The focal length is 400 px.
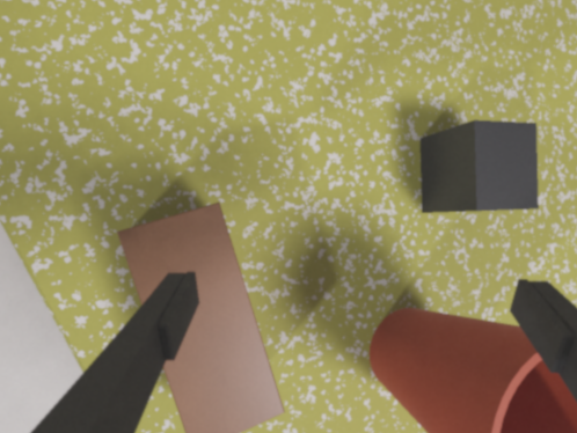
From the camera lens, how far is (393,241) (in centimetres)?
21.7

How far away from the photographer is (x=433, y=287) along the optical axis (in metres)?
0.22

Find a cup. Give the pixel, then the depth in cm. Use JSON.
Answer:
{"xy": [473, 397], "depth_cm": 13.0}

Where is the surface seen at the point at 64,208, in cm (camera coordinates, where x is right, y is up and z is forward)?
(-9.5, 0.3, 17.4)

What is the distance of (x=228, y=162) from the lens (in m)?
0.19

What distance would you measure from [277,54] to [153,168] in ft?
0.27

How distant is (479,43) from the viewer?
0.23 meters

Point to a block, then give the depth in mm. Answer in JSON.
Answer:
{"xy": [480, 168], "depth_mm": 183}

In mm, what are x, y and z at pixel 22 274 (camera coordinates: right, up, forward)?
(-627, -138, 967)

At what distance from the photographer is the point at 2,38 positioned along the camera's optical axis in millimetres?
169

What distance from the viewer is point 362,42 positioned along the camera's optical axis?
8.41 inches

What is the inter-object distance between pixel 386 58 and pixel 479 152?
74 mm

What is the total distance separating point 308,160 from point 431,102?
0.265ft

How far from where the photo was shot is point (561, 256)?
0.822ft

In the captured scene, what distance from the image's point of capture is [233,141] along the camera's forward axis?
0.637 feet
